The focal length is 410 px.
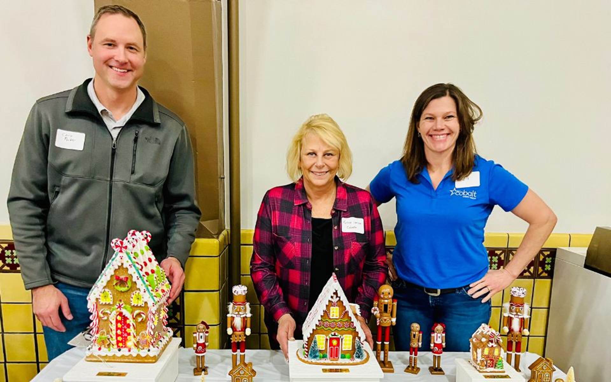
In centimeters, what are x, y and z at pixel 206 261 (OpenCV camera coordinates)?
(-47, 33, 194)

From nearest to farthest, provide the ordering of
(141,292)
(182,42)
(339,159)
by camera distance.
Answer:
(141,292) → (339,159) → (182,42)

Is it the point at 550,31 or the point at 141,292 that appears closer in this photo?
the point at 141,292

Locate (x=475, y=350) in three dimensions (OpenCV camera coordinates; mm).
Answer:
(531, 500, 1288)

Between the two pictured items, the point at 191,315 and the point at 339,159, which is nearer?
the point at 339,159

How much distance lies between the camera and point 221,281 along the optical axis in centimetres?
201

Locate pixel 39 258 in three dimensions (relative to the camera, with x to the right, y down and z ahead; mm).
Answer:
(-966, 245, 1497)

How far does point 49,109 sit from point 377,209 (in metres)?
1.29

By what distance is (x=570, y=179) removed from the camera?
2244mm

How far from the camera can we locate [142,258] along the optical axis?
4.19ft

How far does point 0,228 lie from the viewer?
2037 mm

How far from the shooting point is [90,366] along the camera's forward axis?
1.21 metres

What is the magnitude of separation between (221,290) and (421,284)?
96 cm

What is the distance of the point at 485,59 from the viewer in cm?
215

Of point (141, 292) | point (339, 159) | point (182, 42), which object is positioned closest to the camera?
point (141, 292)

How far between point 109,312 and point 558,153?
2264mm

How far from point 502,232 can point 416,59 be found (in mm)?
1049

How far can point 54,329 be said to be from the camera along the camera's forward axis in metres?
1.54

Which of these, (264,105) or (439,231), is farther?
(264,105)

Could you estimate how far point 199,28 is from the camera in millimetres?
1848

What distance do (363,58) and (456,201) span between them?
37.2 inches

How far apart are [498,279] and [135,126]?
1.55m

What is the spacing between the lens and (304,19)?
6.82ft
